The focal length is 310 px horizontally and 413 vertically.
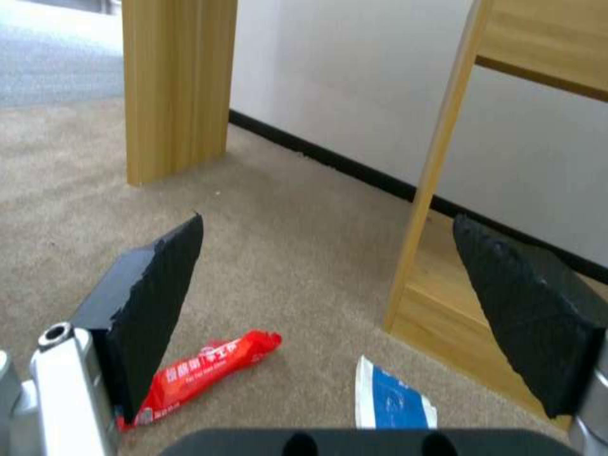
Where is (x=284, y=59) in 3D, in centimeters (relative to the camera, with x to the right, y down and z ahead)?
(-8.5, -52.1, 127.7)

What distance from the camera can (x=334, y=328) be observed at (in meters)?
0.638

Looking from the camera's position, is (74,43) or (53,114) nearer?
(53,114)

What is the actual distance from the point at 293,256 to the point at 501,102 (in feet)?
2.672

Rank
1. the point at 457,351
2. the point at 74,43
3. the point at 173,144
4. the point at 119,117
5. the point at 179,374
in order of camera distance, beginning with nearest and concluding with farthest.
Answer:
the point at 179,374 → the point at 457,351 → the point at 173,144 → the point at 119,117 → the point at 74,43

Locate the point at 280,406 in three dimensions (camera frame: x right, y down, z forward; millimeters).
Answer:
(-38, 214, 488)

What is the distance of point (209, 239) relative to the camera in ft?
2.484

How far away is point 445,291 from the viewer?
2.038 ft

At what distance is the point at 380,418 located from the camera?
44.9cm

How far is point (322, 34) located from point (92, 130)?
2.857 feet

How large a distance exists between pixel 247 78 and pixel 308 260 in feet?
2.767

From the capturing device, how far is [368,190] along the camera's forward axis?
121.9 centimetres

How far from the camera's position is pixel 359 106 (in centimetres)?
120.6

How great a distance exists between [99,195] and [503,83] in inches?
48.68

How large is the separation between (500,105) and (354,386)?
35.81 inches

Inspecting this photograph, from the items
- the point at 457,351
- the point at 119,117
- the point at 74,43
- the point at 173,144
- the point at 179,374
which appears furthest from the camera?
the point at 74,43

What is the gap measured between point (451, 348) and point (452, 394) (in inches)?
2.54

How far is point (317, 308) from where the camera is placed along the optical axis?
2.204 ft

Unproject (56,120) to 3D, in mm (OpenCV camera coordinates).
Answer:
(-854, -273, 1047)

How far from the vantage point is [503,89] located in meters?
1.014

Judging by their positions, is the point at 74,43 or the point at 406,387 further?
the point at 74,43

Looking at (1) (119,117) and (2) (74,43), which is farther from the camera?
(2) (74,43)

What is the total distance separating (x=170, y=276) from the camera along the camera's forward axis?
9.7cm
